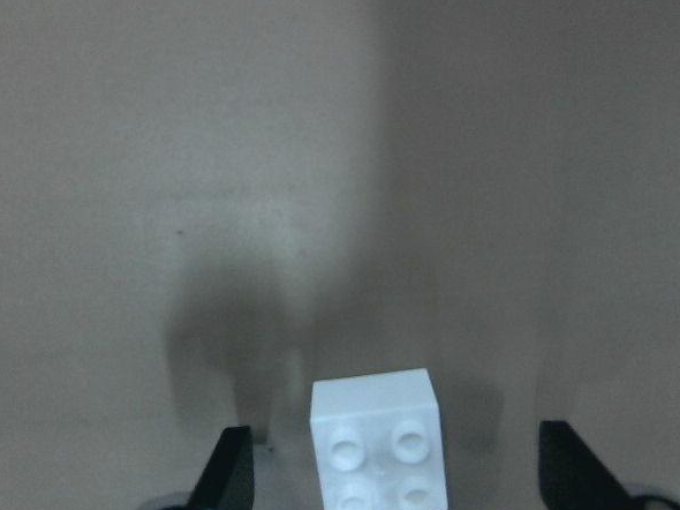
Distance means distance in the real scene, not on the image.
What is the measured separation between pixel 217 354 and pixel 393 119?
78 mm

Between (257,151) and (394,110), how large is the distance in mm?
35

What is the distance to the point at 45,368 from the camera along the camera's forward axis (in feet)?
0.49

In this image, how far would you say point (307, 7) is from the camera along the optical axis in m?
0.12

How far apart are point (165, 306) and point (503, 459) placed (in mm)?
106

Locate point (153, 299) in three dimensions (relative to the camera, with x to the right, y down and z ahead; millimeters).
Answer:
(-49, 12, 143)

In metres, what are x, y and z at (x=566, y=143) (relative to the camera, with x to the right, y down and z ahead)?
(0.056, -0.028, 0.132)

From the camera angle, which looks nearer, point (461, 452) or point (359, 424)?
point (359, 424)

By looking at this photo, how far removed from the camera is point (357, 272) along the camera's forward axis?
14.1 cm

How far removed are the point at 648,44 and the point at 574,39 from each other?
0.059 feet

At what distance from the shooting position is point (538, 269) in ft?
0.46

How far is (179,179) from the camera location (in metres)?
0.14

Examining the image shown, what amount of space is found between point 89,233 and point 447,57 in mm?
100

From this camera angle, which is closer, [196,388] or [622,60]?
[622,60]

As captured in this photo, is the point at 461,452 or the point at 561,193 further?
the point at 461,452

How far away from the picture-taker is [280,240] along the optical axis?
13.9 cm

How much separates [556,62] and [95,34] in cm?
10.9

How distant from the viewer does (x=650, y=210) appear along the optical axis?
137 millimetres

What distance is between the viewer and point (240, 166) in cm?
13.4

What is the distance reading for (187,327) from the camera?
0.14 m

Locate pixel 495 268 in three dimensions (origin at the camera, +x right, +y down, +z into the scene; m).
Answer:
(0.041, 0.004, 0.141)
